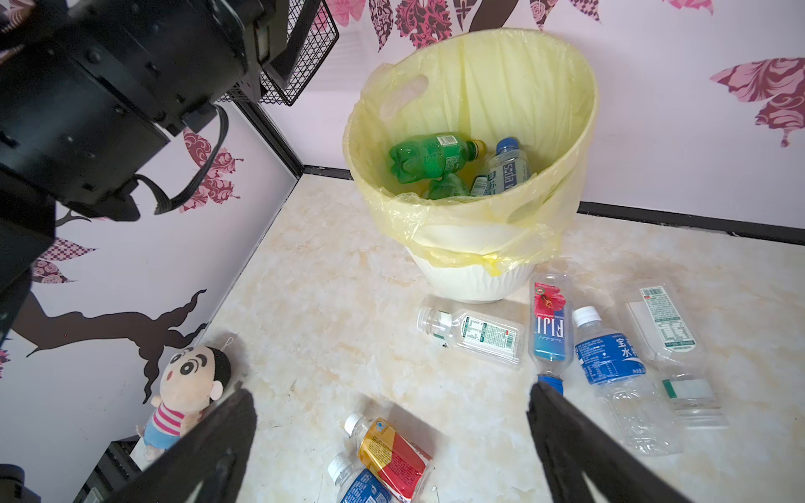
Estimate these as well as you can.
1. When the green bottle at (432, 156) is pulled away from the matt whitish cap at (585, 315), which side of the green bottle at (432, 156) goes last, right or left?
Right.
2. If a pointer landed on the green bottle at (432, 156) when it was meant for the matt whitish cap at (585, 315), which direction would correct it, right or left?
Right.
3. If pixels are streamed from the bottom row upward, does the matt whitish cap at (585, 315) arrive after the green bottle at (432, 156)?
No.
